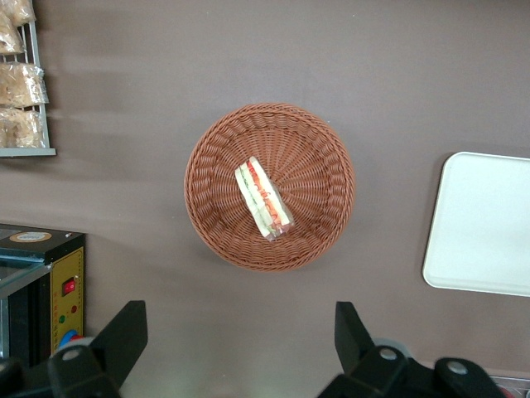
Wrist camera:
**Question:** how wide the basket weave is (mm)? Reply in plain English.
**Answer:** I'd estimate 290 mm.

